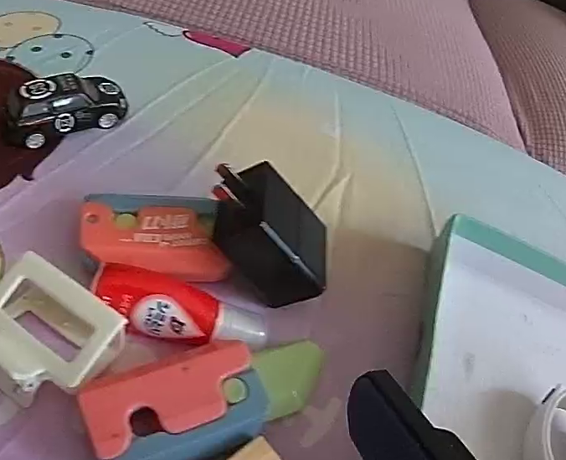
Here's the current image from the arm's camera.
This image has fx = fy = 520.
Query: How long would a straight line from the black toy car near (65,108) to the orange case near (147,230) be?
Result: 9.2 cm
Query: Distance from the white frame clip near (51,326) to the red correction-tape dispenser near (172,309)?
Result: 4.9 cm
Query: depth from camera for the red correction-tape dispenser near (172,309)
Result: 20.0 cm
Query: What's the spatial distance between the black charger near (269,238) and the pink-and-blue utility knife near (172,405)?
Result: 7.5 cm
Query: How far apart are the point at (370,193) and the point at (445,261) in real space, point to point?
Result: 7.4 cm
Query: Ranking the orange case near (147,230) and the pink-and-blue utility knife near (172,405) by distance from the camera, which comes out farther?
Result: the orange case
